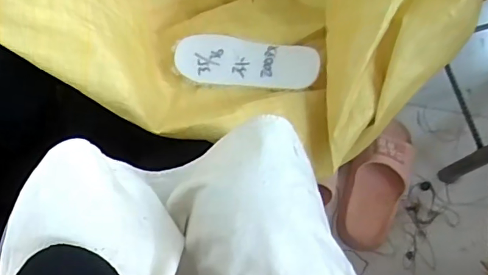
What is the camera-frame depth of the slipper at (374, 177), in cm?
85.2
